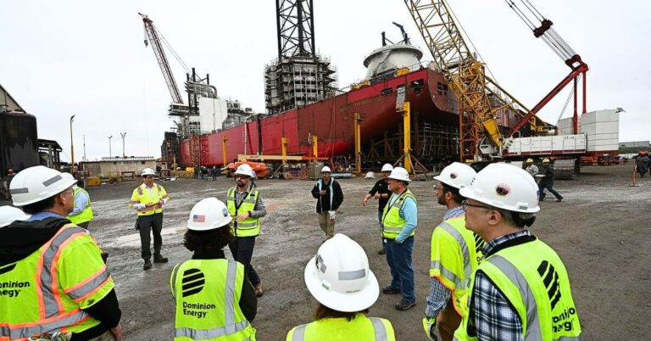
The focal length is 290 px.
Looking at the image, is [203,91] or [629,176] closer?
[629,176]

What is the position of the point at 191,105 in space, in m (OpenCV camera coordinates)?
(-28.15, -13.67, 61.03)

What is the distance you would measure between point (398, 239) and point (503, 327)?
81.0 inches

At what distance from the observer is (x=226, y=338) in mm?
1750

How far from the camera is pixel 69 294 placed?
5.16 ft

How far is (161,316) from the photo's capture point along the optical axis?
11.4 feet

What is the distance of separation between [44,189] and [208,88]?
67847 millimetres

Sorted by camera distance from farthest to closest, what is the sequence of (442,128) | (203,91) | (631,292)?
1. (203,91)
2. (442,128)
3. (631,292)

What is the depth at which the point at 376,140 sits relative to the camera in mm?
25031

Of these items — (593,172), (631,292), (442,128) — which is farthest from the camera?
(442,128)

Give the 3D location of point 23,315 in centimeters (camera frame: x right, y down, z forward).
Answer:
(-162, 77, 155)

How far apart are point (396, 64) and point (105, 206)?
25581mm

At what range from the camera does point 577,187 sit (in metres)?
13.1

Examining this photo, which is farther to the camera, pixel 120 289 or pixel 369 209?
pixel 369 209

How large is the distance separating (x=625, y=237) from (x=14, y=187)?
8987 millimetres

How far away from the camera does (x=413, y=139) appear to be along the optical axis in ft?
75.8

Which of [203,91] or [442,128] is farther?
[203,91]

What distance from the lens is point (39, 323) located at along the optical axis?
1.56 meters

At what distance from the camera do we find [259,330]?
3.10m

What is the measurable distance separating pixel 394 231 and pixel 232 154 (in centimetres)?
3732

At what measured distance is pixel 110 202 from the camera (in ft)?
49.3

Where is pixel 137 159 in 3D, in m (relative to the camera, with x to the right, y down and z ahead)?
(-35.94, -2.19, 55.41)

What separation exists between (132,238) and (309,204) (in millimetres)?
5642
